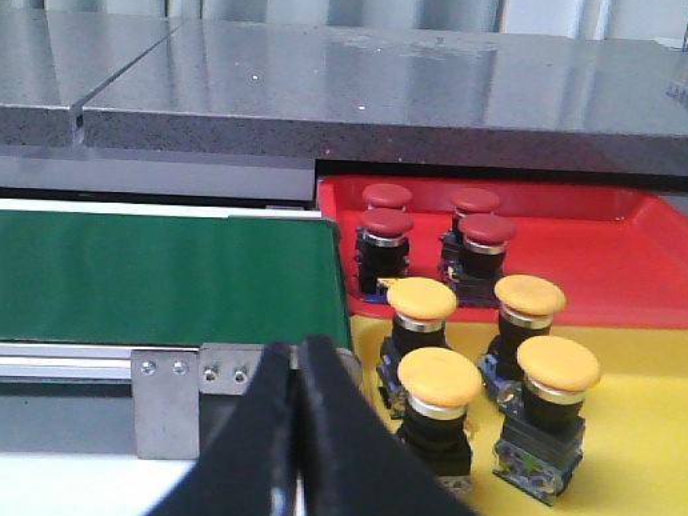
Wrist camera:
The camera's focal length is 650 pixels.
Width-wise, the yellow button at (420, 299) comes in at 3.7 cm.
The red tray at (631, 260) lies at roughly 57.2 cm from the camera.
